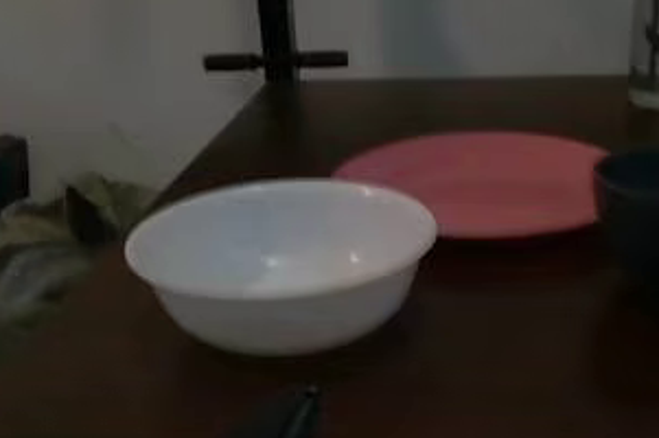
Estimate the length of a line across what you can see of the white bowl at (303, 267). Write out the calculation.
Actual span ~ 13.4 cm
Edges: (132, 267), (414, 267)
Apparent span = 414 - 132 = 282 px
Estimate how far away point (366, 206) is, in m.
0.479
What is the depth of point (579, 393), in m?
0.379
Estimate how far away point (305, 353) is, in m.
0.415
